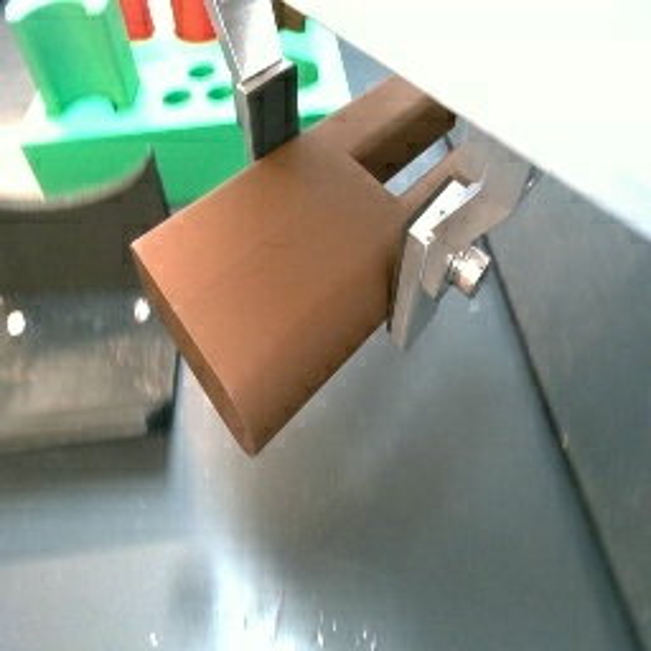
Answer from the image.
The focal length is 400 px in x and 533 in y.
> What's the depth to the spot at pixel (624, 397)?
18.6cm
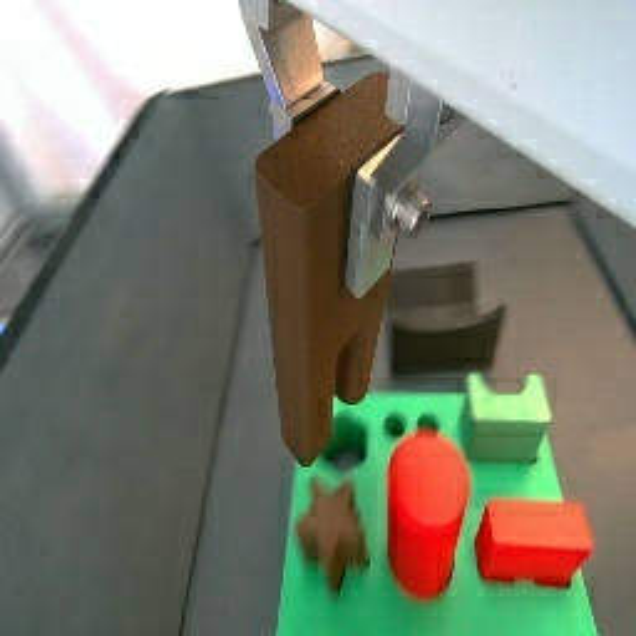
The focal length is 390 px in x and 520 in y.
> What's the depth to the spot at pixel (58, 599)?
29.9cm
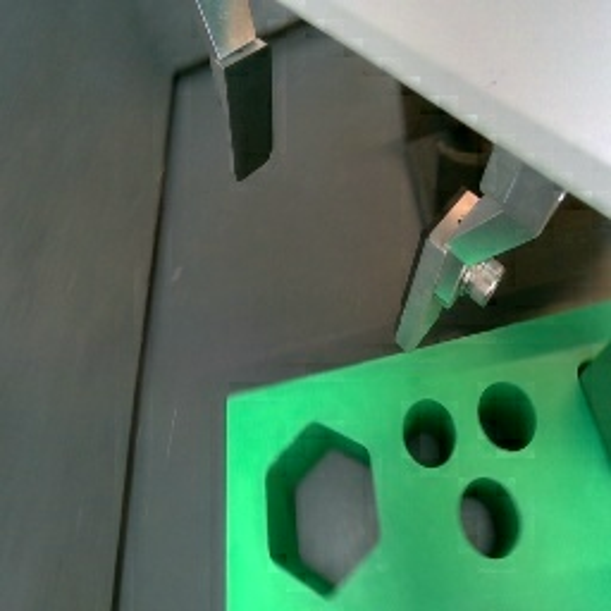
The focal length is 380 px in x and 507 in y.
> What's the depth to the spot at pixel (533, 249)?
22.7cm
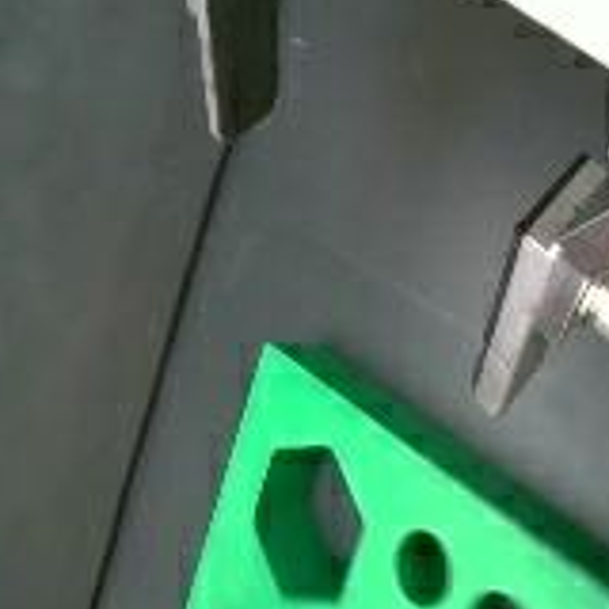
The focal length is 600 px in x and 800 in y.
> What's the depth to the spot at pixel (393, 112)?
29.3cm
